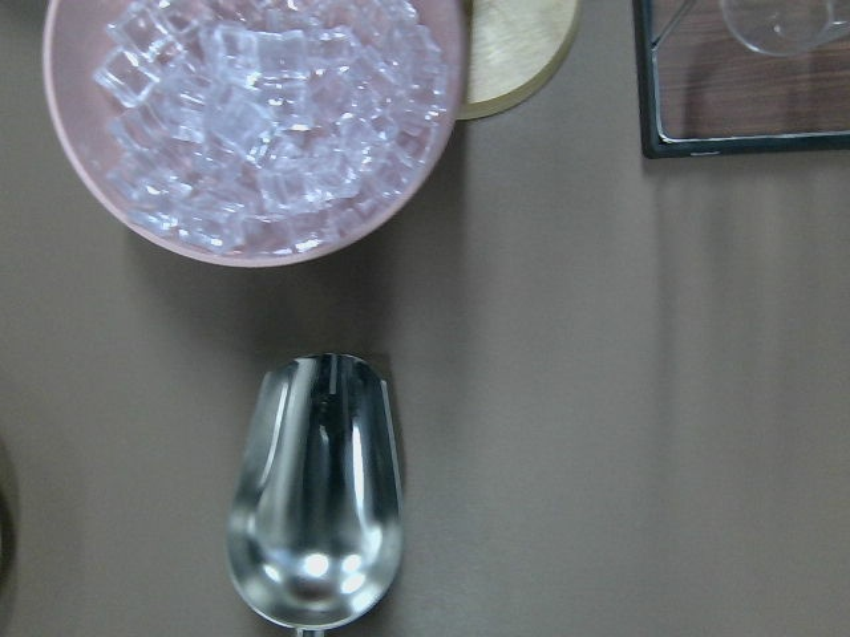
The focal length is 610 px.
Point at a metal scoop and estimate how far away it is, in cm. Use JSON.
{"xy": [314, 530], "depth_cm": 34.6}
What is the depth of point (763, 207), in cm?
37.1
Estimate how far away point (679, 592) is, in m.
0.367
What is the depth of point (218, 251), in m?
0.295
